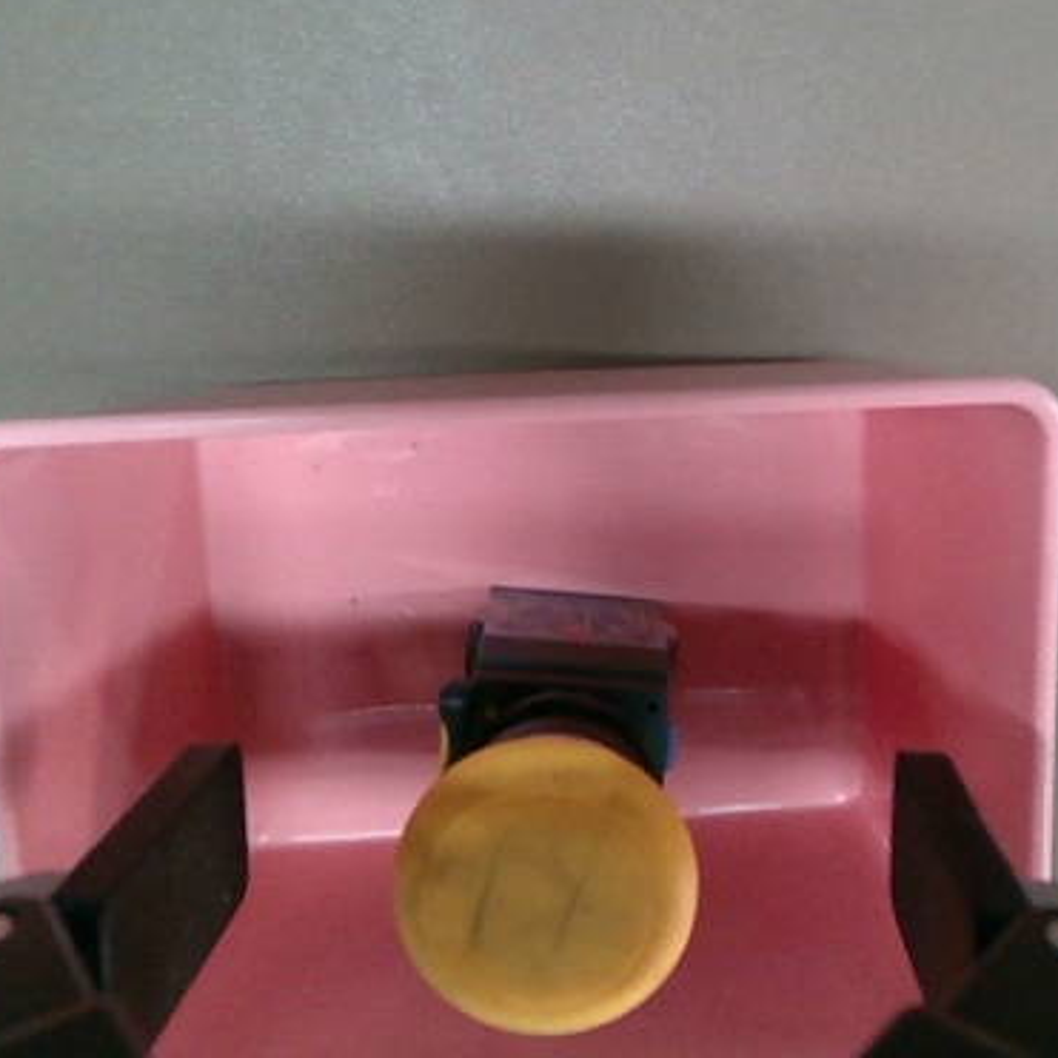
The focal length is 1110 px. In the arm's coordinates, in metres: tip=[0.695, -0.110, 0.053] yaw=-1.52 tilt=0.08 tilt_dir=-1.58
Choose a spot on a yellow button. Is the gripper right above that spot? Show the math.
Yellow button: pixel (546, 879)
Spot straight below the gripper: (579, 779)
Offset right in the image ≈ -0.005 m
Offset up in the image ≈ 0.000 m
Image right, in the arm's axes = (cos(yaw), sin(yaw)) = (cos(-1.52), sin(-1.52)) = (0.051, -0.999)
Image up, in the arm's axes = (-sin(yaw), cos(yaw)) = (0.999, 0.051)
Move = offset right · image right + offset up · image up = -0.005 · (0.051, -0.999) + 0.000 · (0.999, 0.051) = (0.000, 0.005) m
Target = tip + move = (0.695, -0.110) + (0.000, 0.005) = (0.695, -0.105) m
Length of the move = √(0.000² + 0.005²) = 0.005 m
Lined up (within 0.02 m)? 0.005 < 0.02, so yes
